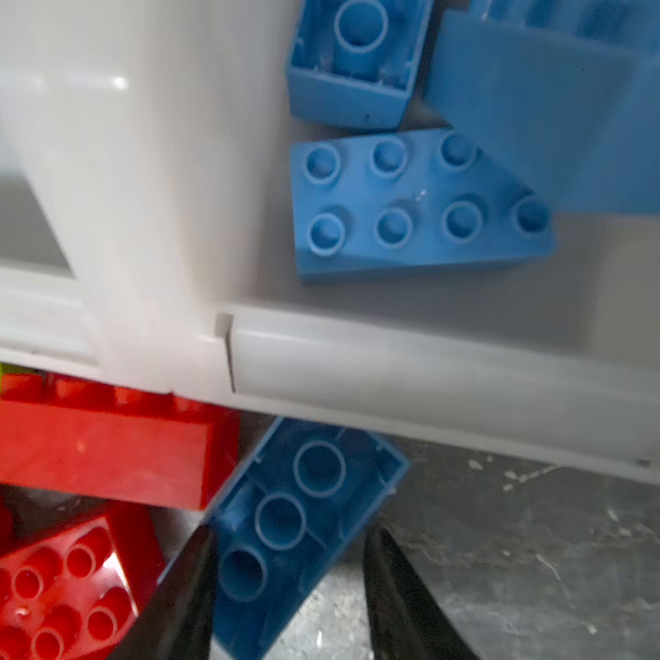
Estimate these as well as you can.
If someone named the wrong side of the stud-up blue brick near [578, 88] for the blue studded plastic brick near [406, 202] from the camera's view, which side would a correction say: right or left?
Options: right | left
left
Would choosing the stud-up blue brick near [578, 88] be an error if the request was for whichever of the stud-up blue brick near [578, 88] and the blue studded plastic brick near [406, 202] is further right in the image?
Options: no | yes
no
